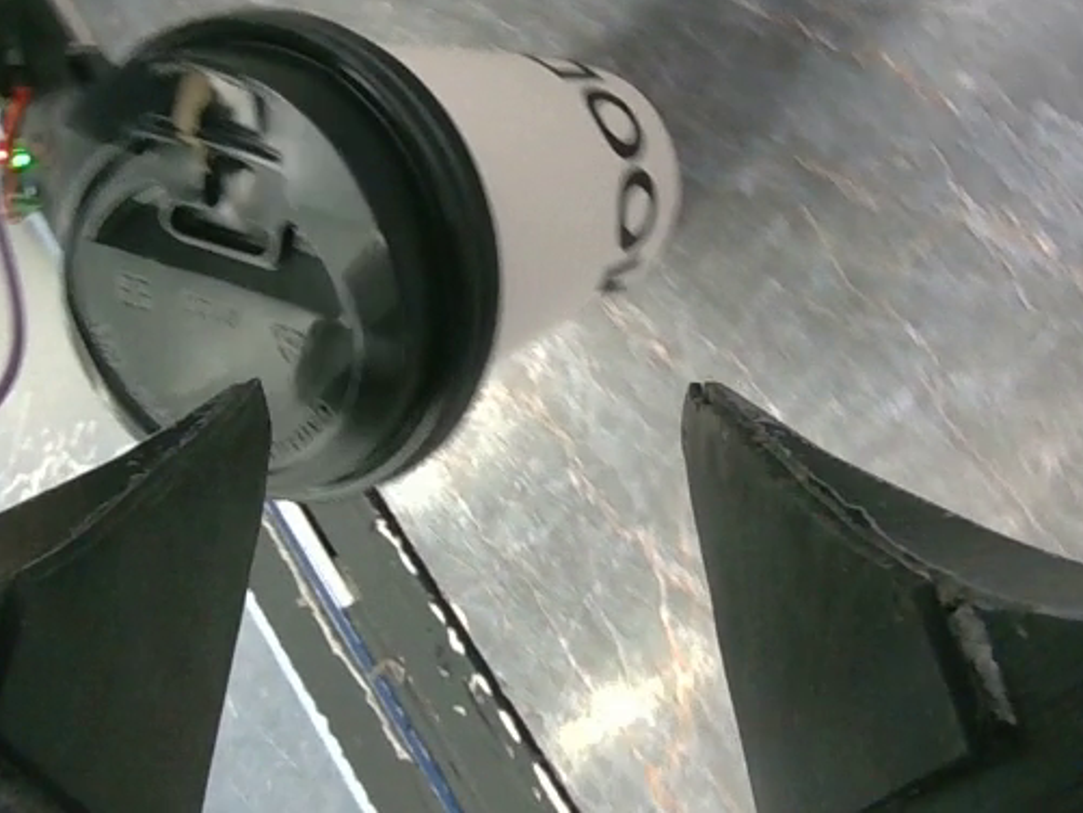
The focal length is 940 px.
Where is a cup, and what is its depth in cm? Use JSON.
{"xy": [344, 208], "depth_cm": 14.1}
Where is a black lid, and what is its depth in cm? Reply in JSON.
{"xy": [269, 260], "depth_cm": 15.0}
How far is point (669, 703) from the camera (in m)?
0.275
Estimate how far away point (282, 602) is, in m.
0.413
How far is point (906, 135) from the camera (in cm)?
19.4
